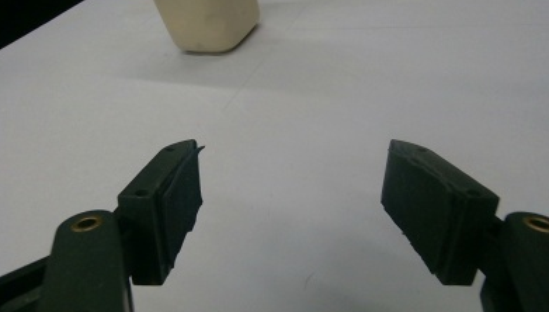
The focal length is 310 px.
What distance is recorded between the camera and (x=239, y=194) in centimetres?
17.8

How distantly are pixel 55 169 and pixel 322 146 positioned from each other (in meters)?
0.207

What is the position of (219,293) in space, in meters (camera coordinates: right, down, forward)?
(-0.025, 0.063, 0.140)

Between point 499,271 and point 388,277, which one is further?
point 388,277

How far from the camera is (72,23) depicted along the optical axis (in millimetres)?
516

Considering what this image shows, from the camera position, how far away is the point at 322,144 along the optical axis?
0.630ft

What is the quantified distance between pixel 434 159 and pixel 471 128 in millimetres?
113

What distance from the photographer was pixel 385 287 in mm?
128

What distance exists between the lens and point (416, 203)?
85mm

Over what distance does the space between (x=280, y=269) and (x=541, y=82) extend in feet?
0.637

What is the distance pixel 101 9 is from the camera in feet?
1.759

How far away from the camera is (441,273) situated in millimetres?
77

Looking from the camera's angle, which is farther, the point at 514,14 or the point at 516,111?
the point at 514,14

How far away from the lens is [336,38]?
0.921ft

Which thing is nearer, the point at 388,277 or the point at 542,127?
the point at 388,277

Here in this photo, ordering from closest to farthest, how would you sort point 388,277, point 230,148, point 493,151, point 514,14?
point 388,277 < point 493,151 < point 230,148 < point 514,14

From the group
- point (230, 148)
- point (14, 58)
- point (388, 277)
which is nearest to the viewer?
point (388, 277)

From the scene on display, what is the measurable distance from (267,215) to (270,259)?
2.5 centimetres

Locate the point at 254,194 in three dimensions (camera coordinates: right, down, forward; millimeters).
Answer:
(-11, 22, 176)

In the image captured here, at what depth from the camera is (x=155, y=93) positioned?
28.2 centimetres

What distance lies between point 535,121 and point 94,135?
0.309 meters

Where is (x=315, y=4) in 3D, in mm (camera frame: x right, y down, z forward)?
(46, -172, 345)

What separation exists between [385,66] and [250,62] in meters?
0.120
